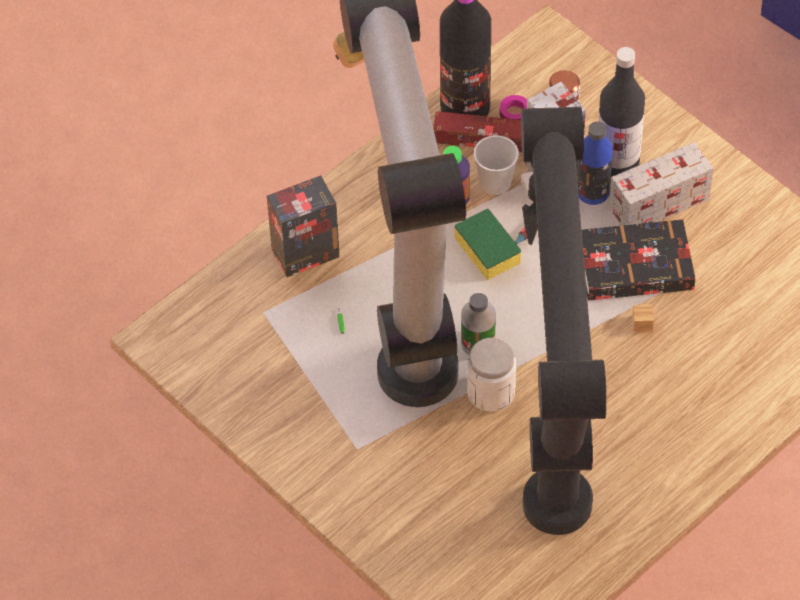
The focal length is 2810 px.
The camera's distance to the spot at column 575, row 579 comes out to 4.4 metres.
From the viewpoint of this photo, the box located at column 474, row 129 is 4.9 metres away.
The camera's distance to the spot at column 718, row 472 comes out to 4.5 metres.
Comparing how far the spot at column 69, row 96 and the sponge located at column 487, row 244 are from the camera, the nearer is the sponge located at column 487, row 244.
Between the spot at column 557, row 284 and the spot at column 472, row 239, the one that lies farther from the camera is the spot at column 472, row 239.
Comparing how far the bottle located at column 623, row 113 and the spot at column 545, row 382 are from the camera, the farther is the bottle located at column 623, row 113.
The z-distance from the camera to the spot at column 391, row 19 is 4.4 metres.
